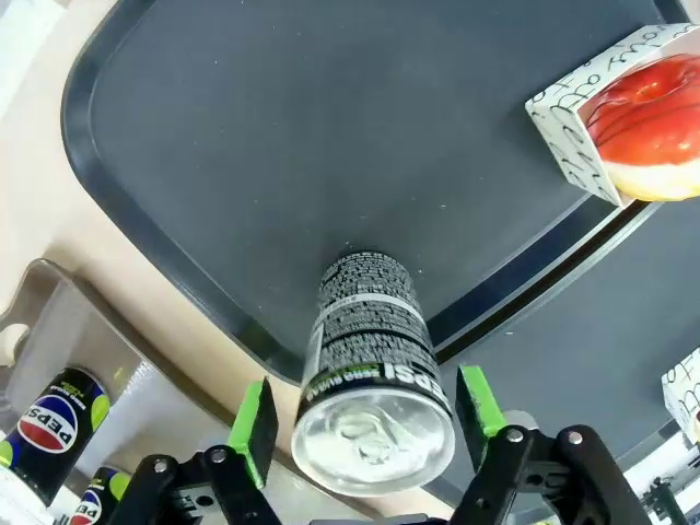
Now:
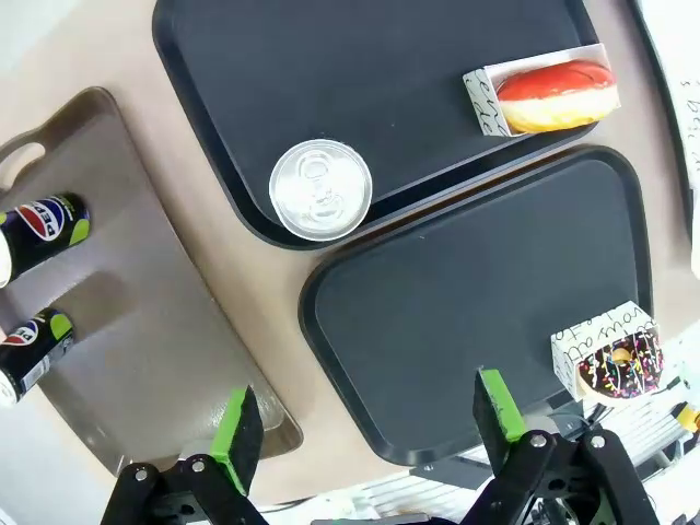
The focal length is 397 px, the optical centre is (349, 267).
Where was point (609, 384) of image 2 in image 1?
out of view
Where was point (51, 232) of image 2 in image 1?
[67, 438]
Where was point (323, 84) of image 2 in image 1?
[326, 176]
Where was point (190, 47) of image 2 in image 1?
[128, 172]
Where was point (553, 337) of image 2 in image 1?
[665, 379]
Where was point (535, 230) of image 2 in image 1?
[641, 279]
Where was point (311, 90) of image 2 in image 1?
[311, 189]
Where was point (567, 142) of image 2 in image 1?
hidden
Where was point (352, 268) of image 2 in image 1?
hidden
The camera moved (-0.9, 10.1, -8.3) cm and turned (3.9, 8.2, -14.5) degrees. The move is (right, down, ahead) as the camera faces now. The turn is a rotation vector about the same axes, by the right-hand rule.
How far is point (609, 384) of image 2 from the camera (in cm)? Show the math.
Same point in image 1: out of view, so can't triangulate
Depth ≈ 29.4 cm
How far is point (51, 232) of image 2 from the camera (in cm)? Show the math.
Same point in image 1: (67, 438)
Lens distortion: too large to triangulate
Depth ≈ 25.0 cm
